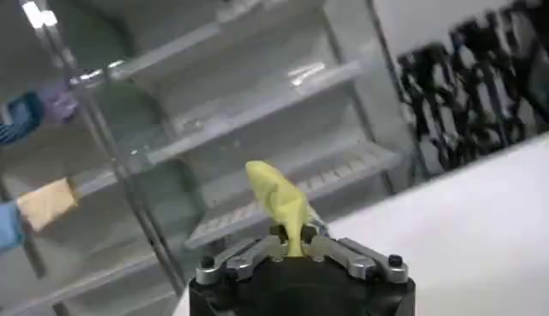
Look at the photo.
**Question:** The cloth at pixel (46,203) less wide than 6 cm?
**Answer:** No

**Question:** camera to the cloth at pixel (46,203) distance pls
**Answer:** About 47.3 in from the camera.

